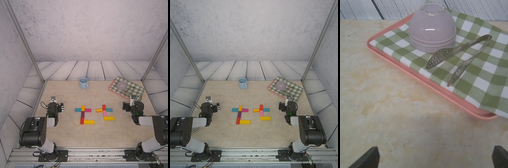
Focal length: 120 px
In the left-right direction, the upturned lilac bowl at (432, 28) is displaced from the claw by 0.011 m left.
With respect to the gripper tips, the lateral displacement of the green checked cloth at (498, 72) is 0.107 m right.
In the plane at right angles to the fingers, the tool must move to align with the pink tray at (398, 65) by 0.079 m left and 0.008 m up.
